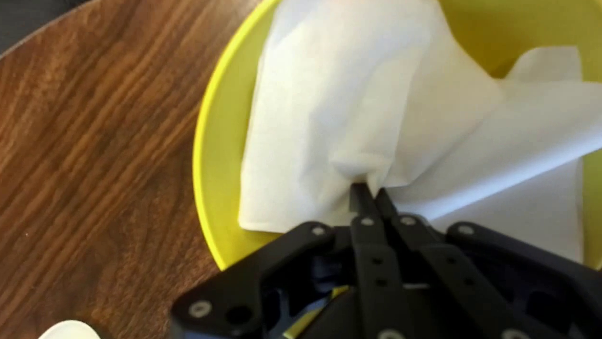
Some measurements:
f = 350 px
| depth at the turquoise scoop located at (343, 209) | not in view |
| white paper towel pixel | (328, 116) |
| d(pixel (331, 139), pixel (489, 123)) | 71 millimeters |
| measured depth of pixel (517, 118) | 154 millimeters |
